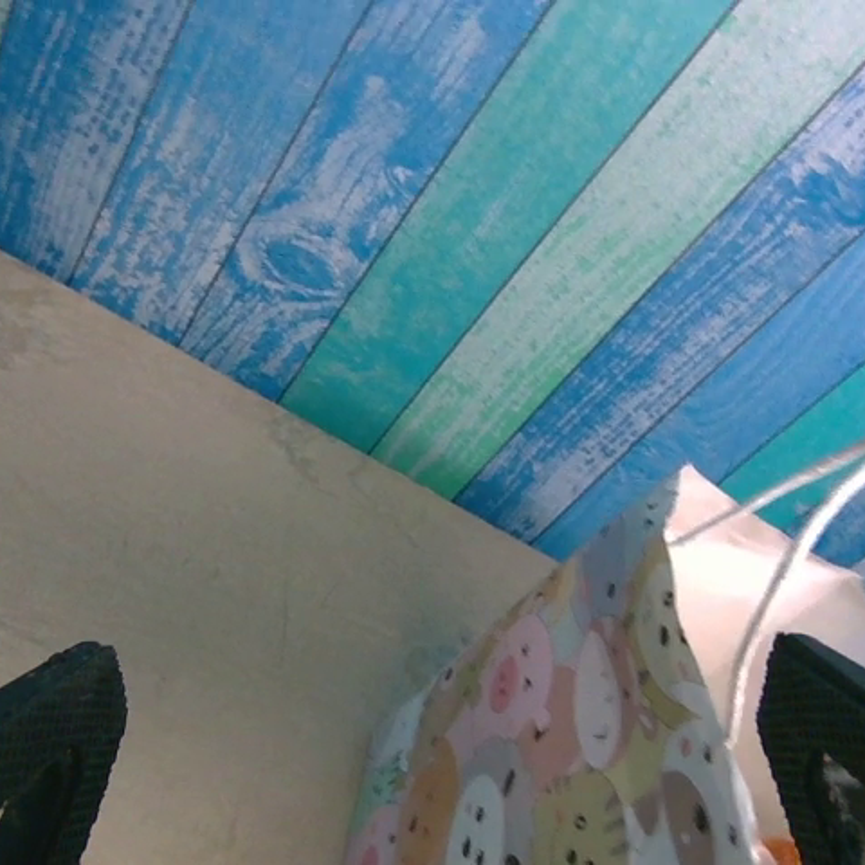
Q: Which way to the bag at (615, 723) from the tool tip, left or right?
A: Right.
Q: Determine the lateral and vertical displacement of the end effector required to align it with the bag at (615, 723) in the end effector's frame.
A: 5.9 centimeters right / 12.2 centimeters down.
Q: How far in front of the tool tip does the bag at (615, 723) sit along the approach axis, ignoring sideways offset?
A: 9.7 centimeters.
